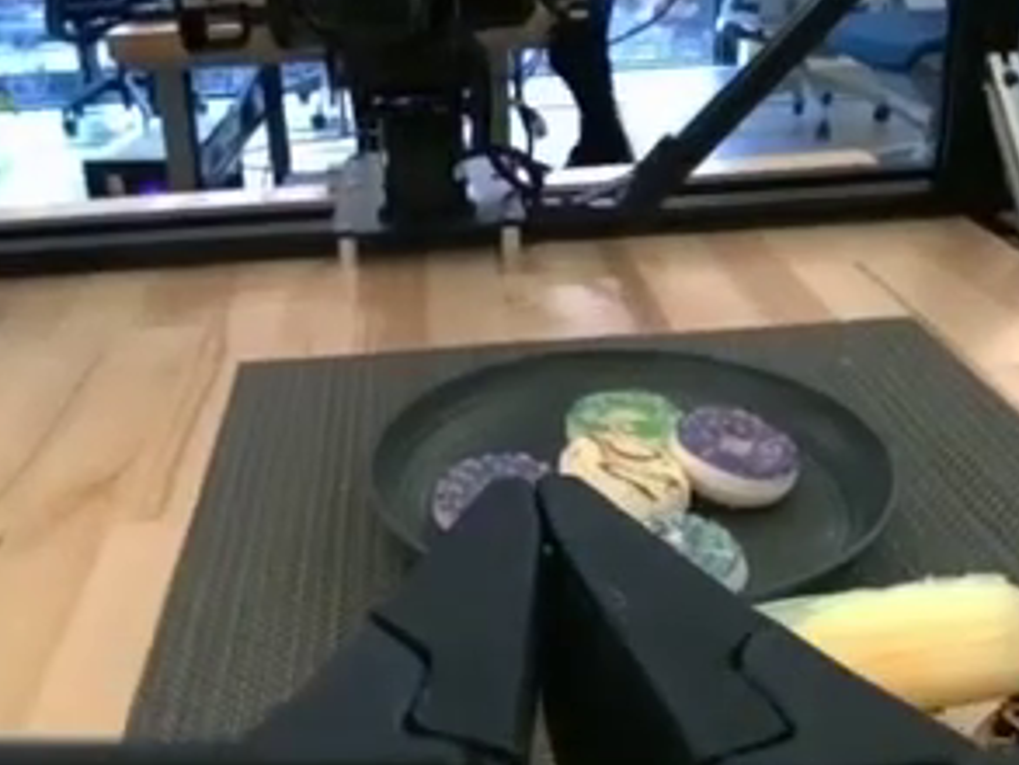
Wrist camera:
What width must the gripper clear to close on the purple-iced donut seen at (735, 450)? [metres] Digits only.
0.045
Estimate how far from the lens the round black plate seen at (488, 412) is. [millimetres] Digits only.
491
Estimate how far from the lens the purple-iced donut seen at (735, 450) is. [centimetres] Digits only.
43.0
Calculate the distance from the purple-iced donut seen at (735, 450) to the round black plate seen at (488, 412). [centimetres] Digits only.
11.1
